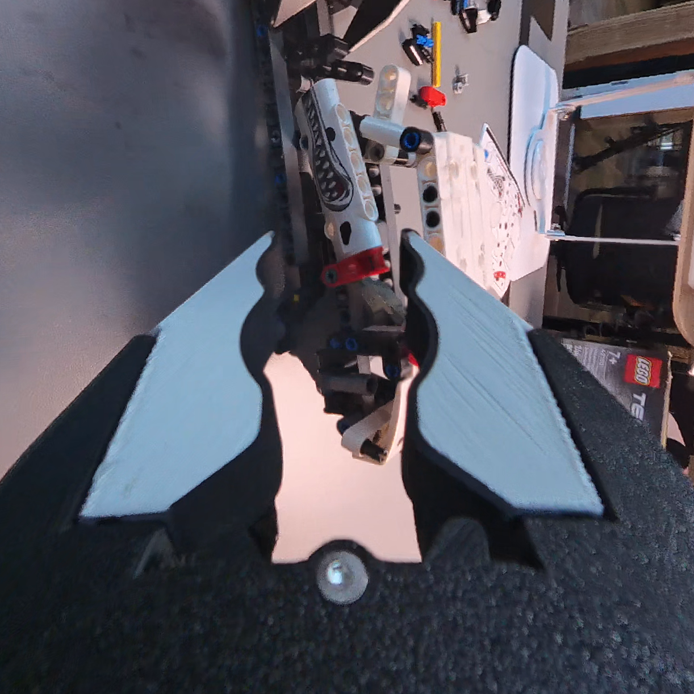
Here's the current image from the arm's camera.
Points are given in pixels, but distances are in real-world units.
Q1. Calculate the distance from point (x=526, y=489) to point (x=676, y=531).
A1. 1.9 centimetres

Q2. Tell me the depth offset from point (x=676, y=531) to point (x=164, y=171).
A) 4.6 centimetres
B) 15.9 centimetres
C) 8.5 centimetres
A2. C) 8.5 centimetres

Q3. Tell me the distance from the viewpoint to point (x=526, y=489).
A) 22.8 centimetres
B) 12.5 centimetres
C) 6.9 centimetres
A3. C) 6.9 centimetres

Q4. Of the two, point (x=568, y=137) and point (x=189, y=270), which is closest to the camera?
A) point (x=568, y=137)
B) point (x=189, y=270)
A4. B) point (x=189, y=270)

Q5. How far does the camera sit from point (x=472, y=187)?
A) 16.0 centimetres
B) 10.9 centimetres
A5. A) 16.0 centimetres

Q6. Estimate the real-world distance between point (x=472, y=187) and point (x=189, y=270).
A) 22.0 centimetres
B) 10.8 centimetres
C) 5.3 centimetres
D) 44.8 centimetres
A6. B) 10.8 centimetres

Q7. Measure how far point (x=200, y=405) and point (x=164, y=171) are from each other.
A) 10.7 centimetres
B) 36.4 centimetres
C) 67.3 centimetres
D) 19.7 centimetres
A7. A) 10.7 centimetres

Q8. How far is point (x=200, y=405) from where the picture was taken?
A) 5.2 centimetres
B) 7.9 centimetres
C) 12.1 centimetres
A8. B) 7.9 centimetres

